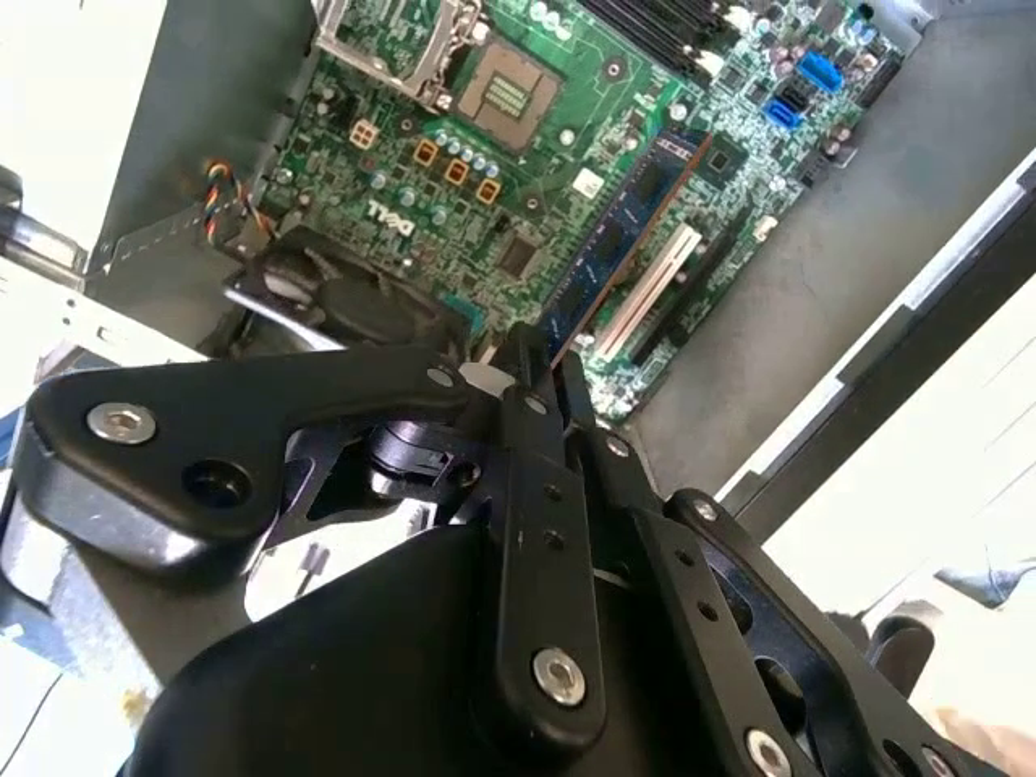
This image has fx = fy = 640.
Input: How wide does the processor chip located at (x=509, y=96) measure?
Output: To grasp the processor chip located at (x=509, y=96), the gripper must open about 3.8 centimeters.
